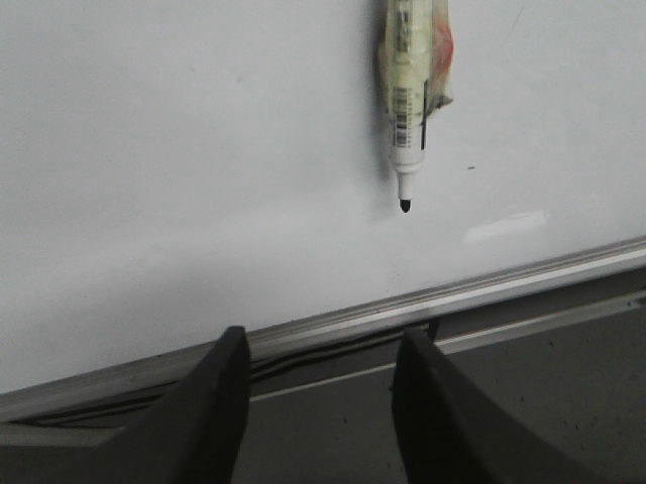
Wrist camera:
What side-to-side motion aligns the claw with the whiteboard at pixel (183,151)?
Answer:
5.6 cm to the left
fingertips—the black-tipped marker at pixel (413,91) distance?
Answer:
11.8 cm
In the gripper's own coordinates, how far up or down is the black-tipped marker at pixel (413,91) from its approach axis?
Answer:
5.2 cm up
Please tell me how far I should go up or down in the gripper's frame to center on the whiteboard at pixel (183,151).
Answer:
2.6 cm up
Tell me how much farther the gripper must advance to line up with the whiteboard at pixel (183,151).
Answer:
10.8 cm
